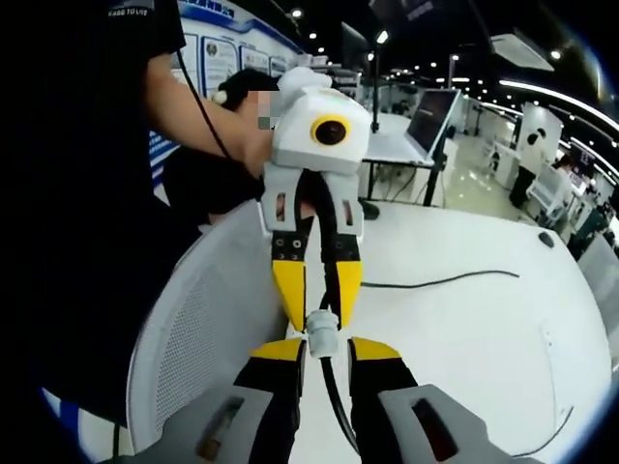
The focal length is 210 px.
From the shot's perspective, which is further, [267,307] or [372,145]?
[372,145]

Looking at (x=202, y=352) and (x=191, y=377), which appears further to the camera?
(x=202, y=352)

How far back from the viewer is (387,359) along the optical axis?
77mm

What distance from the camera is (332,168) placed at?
0.165 meters

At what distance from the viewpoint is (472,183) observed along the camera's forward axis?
8.491 feet

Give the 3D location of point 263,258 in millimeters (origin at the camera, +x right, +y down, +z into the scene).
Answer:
(-94, 33, 345)

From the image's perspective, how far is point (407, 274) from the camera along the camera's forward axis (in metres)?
0.392

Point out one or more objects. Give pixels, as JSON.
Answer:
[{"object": "dark cable", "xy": [334, 391]}]

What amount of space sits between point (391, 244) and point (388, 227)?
0.065 m

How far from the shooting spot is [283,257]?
0.136 meters

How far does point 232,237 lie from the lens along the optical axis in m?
0.299

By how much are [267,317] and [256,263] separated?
93 millimetres

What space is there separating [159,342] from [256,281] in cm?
19.1

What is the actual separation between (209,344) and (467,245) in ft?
2.011

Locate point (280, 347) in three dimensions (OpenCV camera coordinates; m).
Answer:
(-0.018, 0.054, 0.091)

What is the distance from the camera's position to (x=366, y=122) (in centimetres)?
13.0

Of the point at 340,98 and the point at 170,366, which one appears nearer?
the point at 340,98

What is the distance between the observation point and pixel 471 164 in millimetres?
3150
